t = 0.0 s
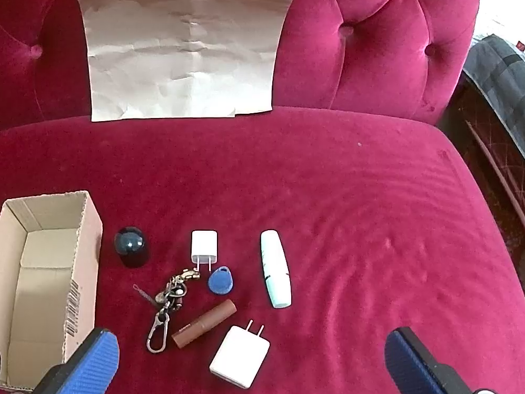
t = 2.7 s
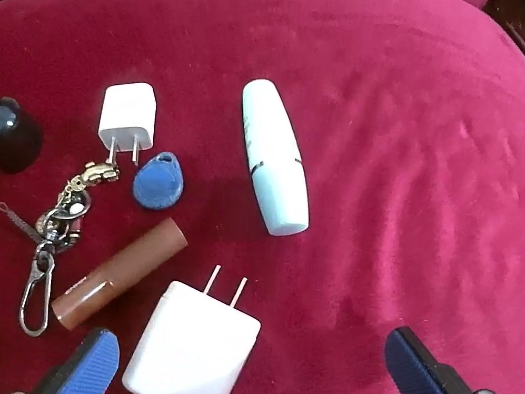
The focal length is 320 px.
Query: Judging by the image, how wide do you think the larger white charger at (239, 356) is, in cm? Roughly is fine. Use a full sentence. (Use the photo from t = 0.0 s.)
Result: Side to side, the width of the larger white charger at (239, 356) is about 4 cm.
